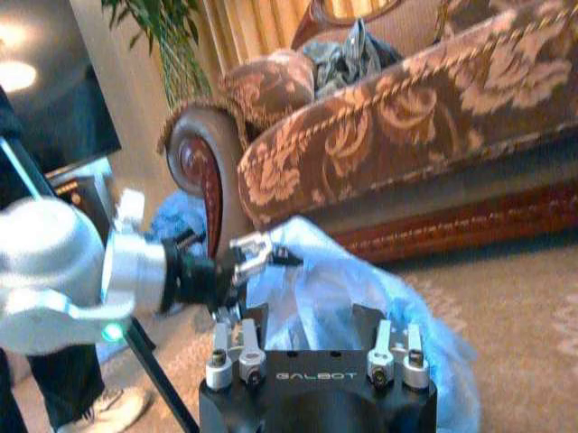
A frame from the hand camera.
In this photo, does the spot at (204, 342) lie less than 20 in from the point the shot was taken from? Nope
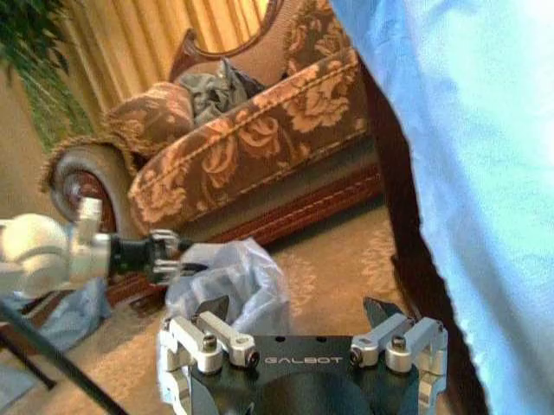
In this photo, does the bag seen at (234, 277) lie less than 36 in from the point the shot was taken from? Yep
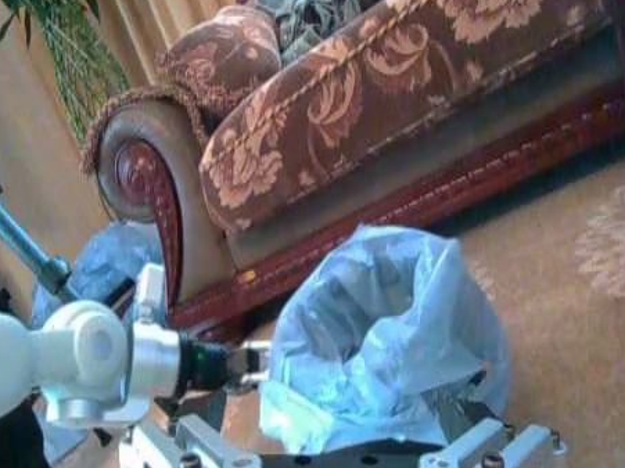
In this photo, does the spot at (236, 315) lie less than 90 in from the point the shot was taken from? Yep
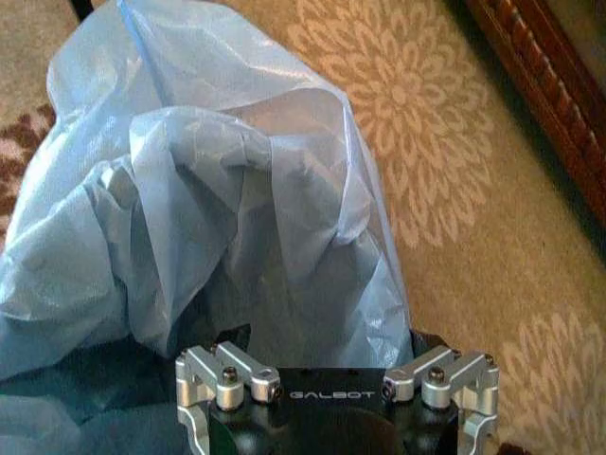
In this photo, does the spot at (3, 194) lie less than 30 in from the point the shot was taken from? Yep
